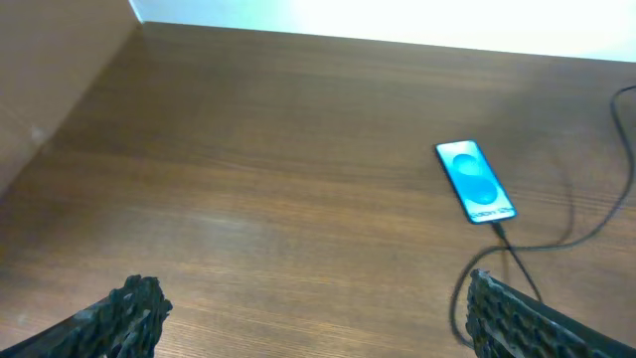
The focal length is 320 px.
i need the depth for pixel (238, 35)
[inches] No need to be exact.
30

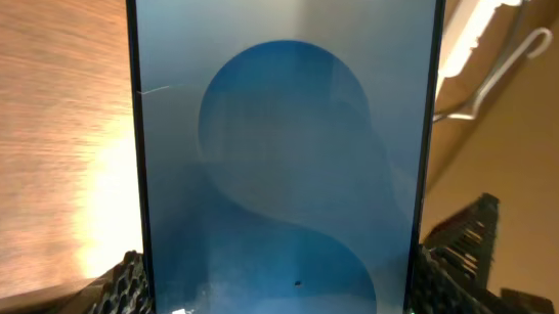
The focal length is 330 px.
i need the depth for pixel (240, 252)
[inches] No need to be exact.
4

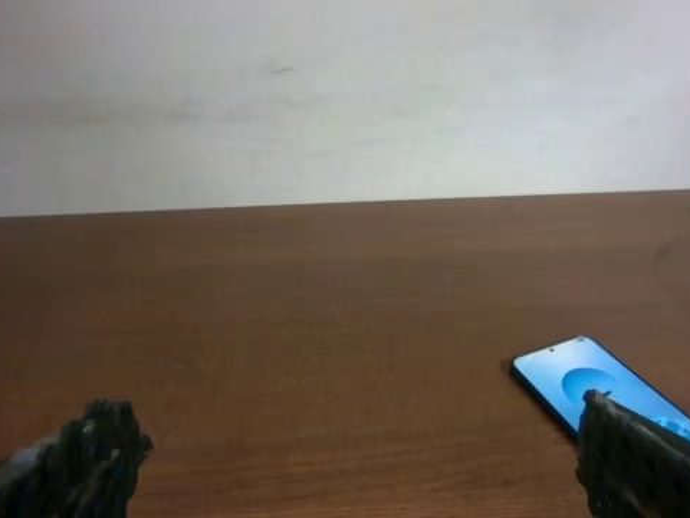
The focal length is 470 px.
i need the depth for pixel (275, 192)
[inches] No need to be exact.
24

